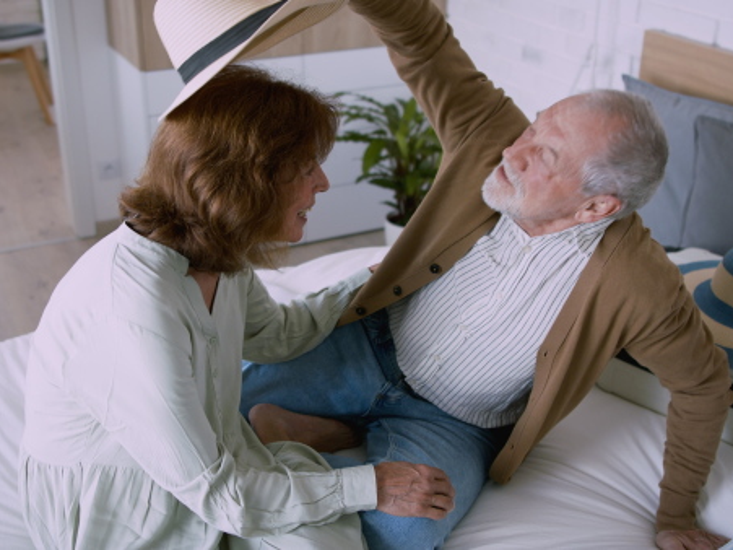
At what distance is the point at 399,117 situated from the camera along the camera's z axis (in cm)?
308

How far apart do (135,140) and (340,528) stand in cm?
222

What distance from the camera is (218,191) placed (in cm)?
122

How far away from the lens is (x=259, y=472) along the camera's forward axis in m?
1.31

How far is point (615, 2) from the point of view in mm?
2543

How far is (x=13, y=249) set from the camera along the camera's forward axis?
336 centimetres

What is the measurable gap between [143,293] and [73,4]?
2.25 metres

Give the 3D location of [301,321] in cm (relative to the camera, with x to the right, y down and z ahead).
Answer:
(-12, 9, 168)

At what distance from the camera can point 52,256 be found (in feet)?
10.9

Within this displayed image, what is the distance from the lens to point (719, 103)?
86.7 inches

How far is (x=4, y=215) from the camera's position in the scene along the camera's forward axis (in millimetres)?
3623

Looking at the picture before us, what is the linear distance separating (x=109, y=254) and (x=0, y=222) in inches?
101

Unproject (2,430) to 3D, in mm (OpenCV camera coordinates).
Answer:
(-672, 286, 1640)

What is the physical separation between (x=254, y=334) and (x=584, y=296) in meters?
0.59

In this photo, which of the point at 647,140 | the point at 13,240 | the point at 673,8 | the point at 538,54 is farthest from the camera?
the point at 13,240

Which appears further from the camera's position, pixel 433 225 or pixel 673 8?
pixel 673 8

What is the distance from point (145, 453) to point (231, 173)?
0.40m

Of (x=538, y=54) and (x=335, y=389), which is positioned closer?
(x=335, y=389)

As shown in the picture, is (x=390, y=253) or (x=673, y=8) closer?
(x=390, y=253)

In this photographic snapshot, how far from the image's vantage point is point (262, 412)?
5.30 ft

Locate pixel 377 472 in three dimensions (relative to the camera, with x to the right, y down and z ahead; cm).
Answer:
(2, 31, 138)

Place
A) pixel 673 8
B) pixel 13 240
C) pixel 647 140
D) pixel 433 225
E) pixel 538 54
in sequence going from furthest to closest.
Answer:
pixel 13 240 → pixel 538 54 → pixel 673 8 → pixel 433 225 → pixel 647 140

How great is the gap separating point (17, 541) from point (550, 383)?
902mm
